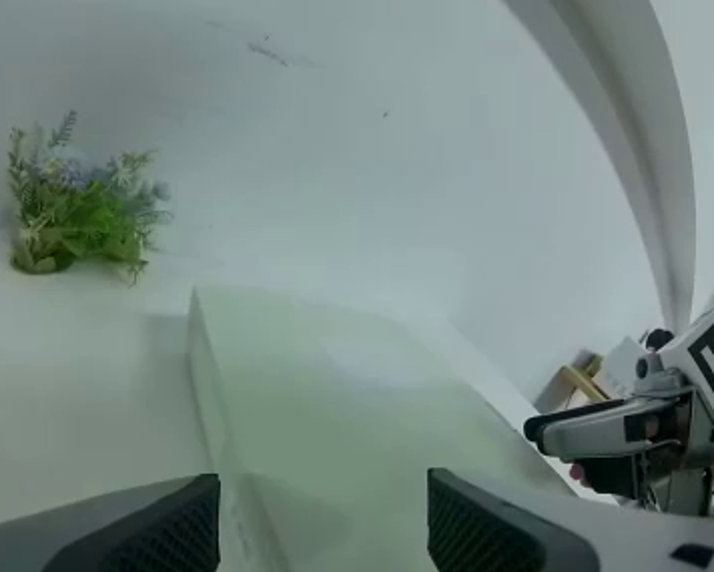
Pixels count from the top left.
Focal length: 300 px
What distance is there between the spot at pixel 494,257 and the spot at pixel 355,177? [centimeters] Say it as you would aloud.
Thirty-seven centimetres
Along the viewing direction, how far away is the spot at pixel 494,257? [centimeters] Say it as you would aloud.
Sixty-four centimetres
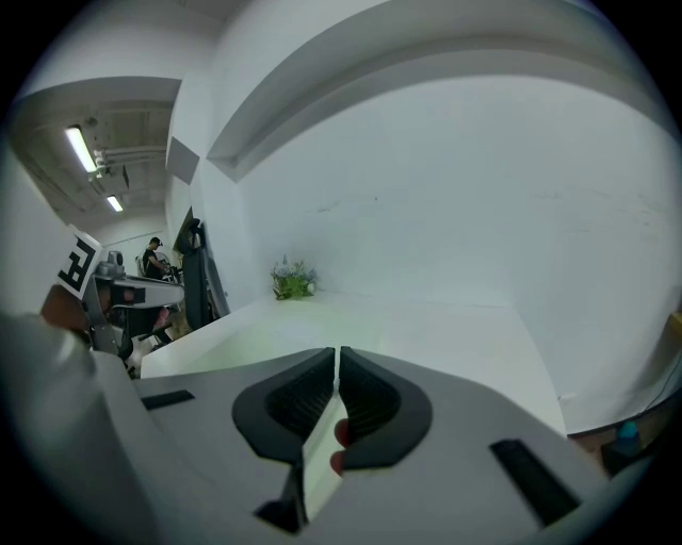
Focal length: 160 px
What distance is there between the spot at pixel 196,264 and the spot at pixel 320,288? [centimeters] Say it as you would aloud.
Fifty-five centimetres
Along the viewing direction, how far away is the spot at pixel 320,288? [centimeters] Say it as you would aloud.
Fifty-nine centimetres
